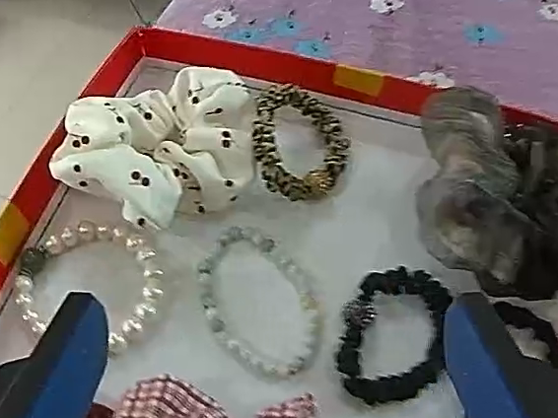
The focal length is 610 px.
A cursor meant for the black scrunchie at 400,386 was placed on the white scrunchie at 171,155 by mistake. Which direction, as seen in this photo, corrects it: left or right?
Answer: Right.
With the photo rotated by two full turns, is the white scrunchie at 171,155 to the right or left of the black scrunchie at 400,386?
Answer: Left.
